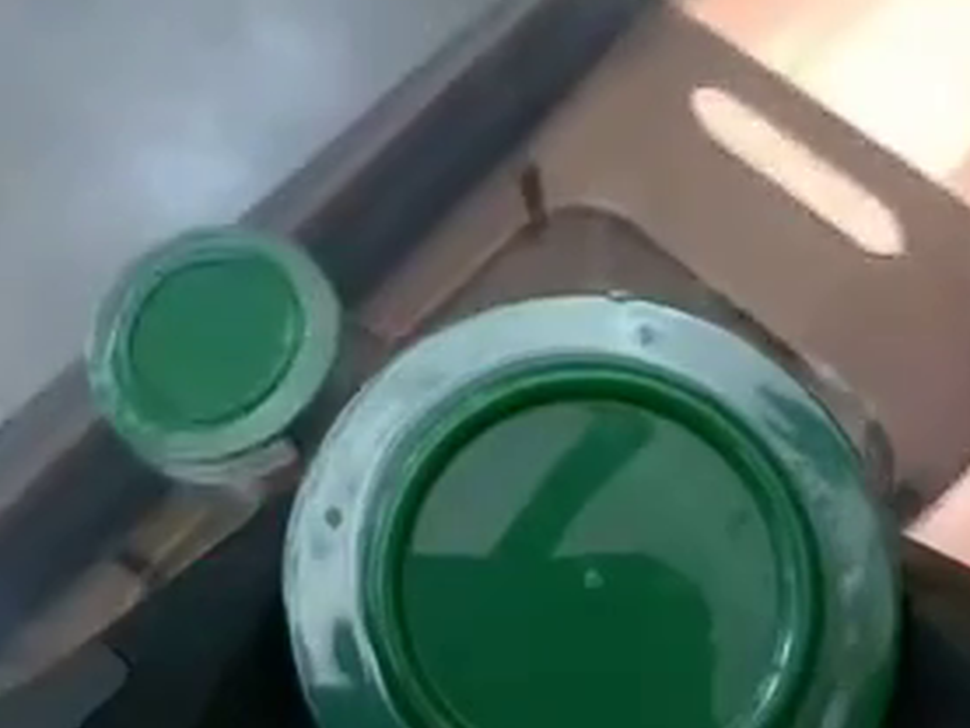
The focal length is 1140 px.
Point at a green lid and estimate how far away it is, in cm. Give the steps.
Pixel: (593, 593)
Opposite edges: (285, 605), (898, 605)
Span in the image = 898 - 285 = 613 px
Physical span ≈ 4.3 cm
Distance = focal length × physical span / span in the image = 1140 × 4.3 / 613 = 8.0 cm
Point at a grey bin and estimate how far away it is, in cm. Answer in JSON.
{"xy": [835, 295], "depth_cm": 30.7}
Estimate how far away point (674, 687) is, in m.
0.08
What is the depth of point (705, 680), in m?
0.08
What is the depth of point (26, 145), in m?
1.50
